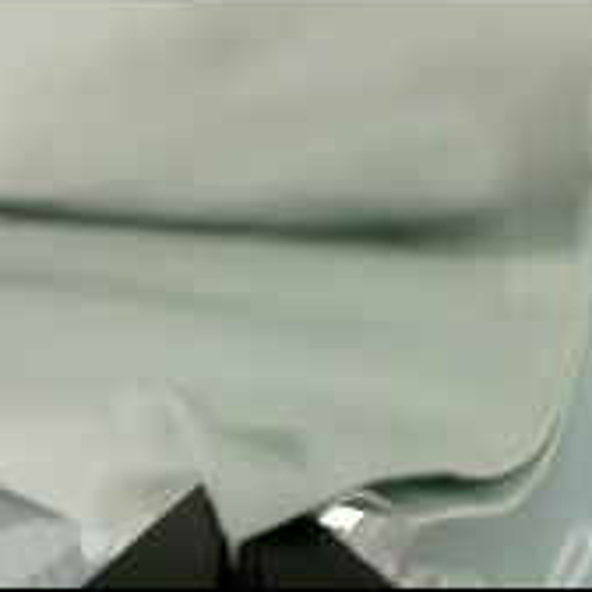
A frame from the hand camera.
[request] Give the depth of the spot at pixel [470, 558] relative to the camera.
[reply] 0.266 meters
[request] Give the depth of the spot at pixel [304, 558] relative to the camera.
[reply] 0.140 meters
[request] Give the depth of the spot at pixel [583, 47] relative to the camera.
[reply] 0.200 meters
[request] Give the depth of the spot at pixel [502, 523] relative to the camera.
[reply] 0.258 meters
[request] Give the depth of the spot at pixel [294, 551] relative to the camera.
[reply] 0.142 meters
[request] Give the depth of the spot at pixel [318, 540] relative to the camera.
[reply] 0.147 meters
